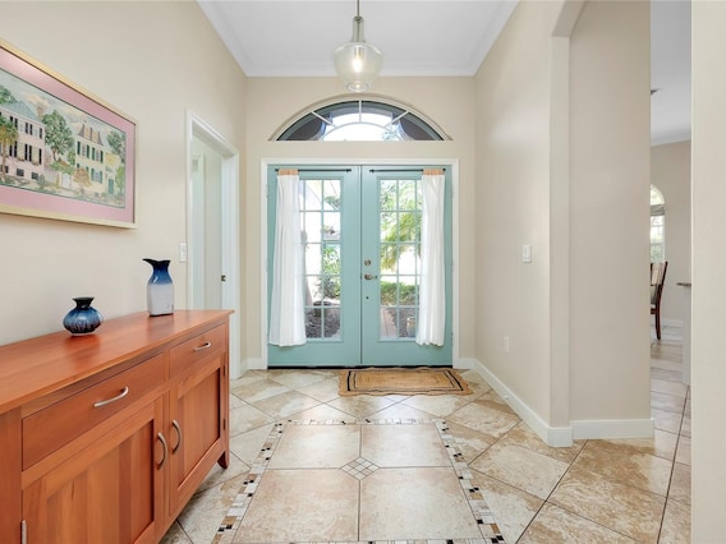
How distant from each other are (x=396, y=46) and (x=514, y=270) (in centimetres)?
227

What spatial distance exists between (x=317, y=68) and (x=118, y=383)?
3.36 metres

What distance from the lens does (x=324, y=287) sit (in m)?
3.59

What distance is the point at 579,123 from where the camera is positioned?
202 centimetres

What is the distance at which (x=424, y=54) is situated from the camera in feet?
10.6

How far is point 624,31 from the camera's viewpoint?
2024 millimetres

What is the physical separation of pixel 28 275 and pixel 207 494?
3.93 ft

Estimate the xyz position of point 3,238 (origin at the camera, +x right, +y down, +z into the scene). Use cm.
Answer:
(-118, -11, 117)

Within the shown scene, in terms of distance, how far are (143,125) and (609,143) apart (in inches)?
105

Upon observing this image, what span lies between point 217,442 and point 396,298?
2235mm

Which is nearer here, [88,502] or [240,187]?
[88,502]

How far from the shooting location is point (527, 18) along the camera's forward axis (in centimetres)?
231

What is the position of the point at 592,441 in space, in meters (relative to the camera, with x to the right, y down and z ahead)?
(1.40, 1.03, 2.05)

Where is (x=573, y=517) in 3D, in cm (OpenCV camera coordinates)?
(91, 106, 146)

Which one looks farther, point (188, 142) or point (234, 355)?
point (234, 355)

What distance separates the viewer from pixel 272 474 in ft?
5.91

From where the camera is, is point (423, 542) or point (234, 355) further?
point (234, 355)

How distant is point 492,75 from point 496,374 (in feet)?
8.53

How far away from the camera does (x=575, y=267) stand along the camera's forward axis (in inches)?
80.5

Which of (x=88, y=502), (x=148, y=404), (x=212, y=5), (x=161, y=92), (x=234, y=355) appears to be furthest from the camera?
(x=234, y=355)

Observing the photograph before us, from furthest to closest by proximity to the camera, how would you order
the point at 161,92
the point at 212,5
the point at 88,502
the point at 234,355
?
the point at 234,355
the point at 212,5
the point at 161,92
the point at 88,502

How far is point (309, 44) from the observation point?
10.2ft

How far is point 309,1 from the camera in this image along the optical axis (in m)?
2.61
